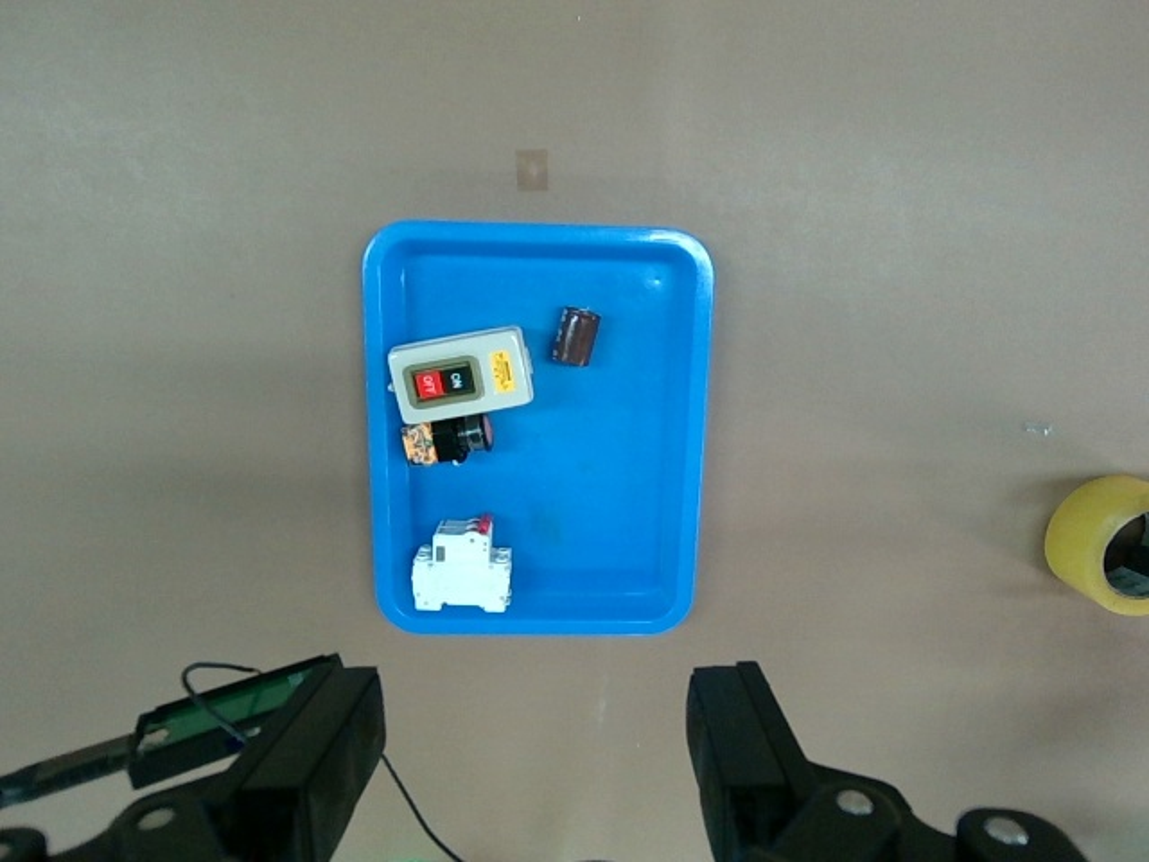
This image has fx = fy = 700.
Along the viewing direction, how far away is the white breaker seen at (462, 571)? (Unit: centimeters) about 56.1 centimeters
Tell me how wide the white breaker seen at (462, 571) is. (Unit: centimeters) about 7.8 centimeters
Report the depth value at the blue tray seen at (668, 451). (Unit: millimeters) about 581 millimeters
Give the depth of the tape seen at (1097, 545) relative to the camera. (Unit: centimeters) about 57.1 centimeters
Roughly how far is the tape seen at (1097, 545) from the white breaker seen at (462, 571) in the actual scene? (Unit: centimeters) about 52.4 centimeters
